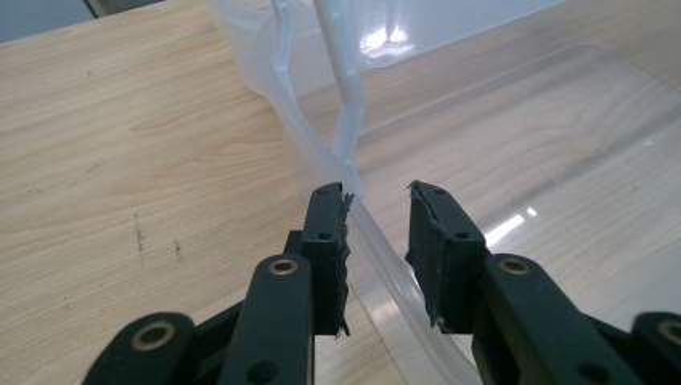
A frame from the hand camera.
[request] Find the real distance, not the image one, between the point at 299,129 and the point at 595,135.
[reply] 0.232 m.
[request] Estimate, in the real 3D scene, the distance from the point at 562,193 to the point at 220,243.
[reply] 0.219 m.
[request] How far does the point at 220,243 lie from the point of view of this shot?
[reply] 0.212 m.
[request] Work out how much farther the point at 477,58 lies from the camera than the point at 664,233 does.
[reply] 0.099 m.
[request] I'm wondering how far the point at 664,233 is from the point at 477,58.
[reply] 0.187 m.
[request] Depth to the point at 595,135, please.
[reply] 0.250 m.
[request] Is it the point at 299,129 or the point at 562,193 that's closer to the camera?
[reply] The point at 299,129.
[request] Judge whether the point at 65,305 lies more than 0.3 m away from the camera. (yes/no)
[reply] No.
